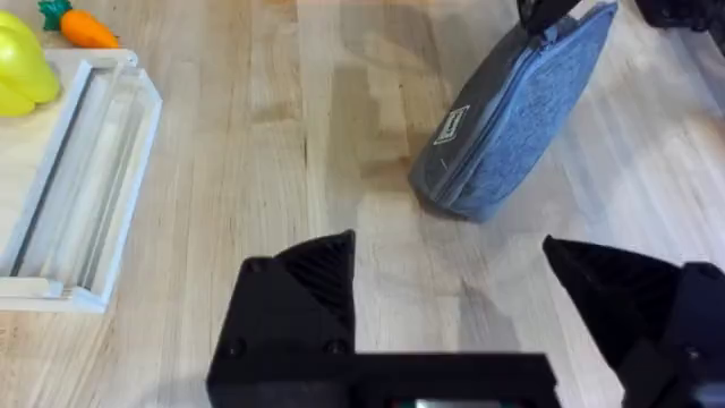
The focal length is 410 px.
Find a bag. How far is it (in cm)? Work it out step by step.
Location: (515, 118)
Edge pixels: (474, 73), (559, 128)
Apparent span = sqrt((559 - 474)**2 + (128 - 73)**2) = 101 px
True span ~ 7.4 cm
Distance from the camera = focal length * true span / apparent span = 410 * 7.4 / 101 = 30.0 cm
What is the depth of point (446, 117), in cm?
32.4
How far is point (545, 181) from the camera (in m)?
0.352
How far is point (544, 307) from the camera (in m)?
0.312
